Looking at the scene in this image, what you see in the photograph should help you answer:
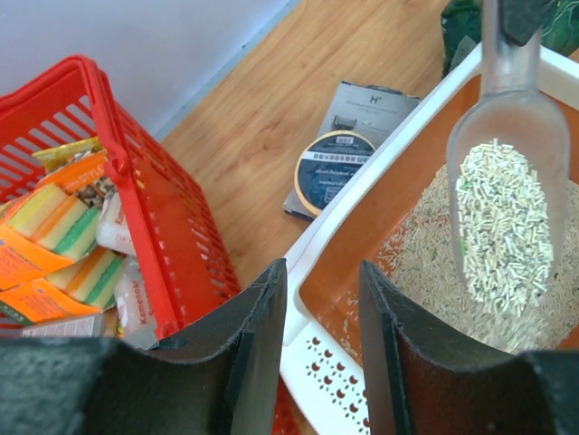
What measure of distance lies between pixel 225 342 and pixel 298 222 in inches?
17.72

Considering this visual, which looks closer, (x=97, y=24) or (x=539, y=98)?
(x=539, y=98)

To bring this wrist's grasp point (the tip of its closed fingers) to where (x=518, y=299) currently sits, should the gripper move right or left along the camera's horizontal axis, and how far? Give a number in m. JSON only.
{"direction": "right", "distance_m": 0.109}

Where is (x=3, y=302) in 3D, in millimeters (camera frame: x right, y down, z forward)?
(-330, 98, 479)

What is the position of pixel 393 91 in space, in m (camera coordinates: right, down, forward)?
(0.139, -0.170, 0.516)

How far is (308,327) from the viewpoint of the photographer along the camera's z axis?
1.209 ft

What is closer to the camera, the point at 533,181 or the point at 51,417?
the point at 51,417

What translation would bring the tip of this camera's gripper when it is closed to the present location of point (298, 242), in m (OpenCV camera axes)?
(-0.003, 0.005, 0.234)

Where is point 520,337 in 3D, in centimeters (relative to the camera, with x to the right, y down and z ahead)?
(24.0, 12.5, 38.3)

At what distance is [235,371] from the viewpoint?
0.07m

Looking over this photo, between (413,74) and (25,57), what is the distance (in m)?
0.49

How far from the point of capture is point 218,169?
1.950 ft

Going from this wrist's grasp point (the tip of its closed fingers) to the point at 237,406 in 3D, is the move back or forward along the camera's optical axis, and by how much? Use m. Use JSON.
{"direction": "back", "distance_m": 0.085}

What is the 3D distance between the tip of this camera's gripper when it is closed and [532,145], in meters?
0.13

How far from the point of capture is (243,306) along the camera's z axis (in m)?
0.10

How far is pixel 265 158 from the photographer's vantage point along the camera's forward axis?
0.57m

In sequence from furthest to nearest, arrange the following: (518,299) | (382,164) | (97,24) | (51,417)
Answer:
(97,24) → (382,164) → (518,299) → (51,417)

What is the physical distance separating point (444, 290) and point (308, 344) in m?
0.17

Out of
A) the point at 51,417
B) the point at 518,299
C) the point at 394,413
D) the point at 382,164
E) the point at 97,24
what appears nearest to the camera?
the point at 51,417

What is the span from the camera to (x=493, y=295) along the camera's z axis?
201 millimetres

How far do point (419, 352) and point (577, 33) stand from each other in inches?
19.38

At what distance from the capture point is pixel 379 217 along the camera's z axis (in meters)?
0.43

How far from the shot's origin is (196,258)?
40.9 centimetres

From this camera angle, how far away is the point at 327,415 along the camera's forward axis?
334mm

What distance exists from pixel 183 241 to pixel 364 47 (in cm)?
39.2

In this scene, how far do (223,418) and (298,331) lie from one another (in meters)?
0.31

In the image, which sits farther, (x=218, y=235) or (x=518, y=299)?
(x=218, y=235)
